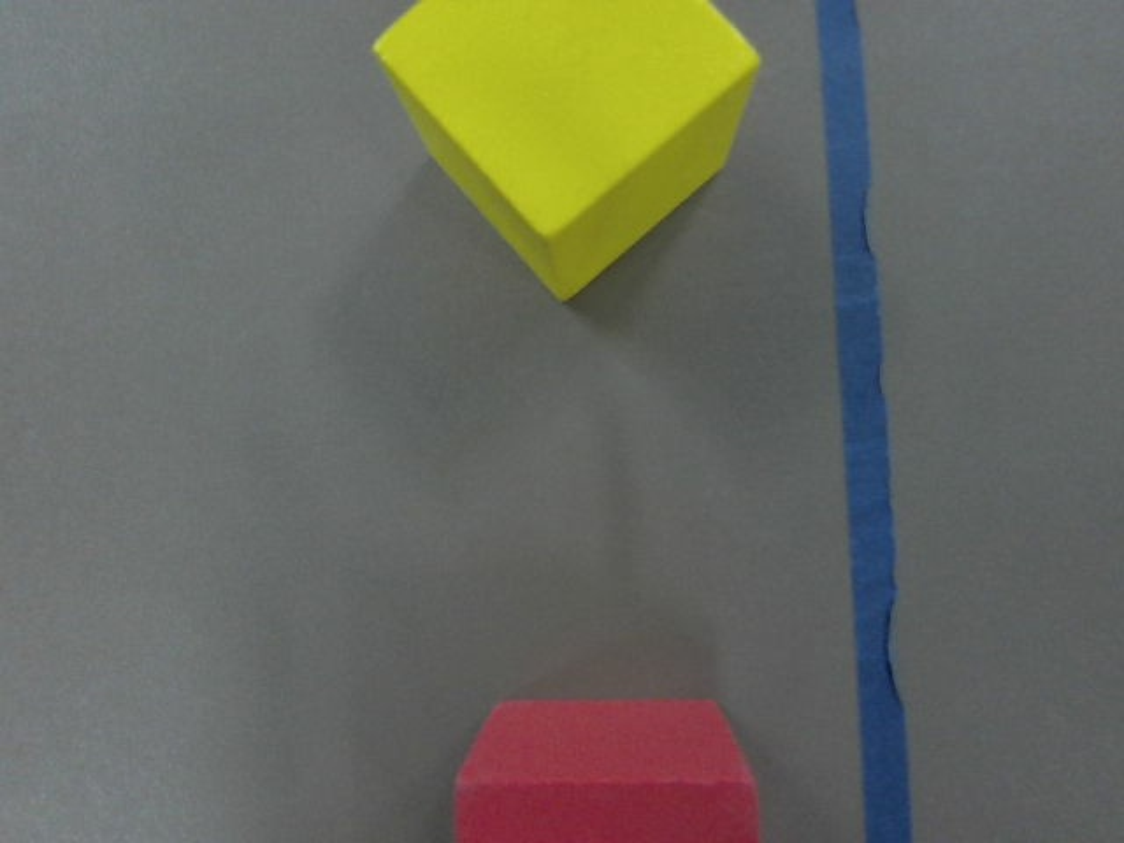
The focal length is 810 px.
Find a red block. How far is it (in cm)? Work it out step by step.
Position in the image: (634, 771)
Edge pixels: (461, 771), (750, 771)
Apparent span = 750 − 461 = 289 px
Real span ≈ 4.8 cm
Depth = focal length × real span ÷ apparent span = 810 × 4.8 ÷ 289 = 13.5 cm
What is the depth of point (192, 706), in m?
0.19
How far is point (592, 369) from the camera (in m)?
0.19
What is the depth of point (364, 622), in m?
0.19
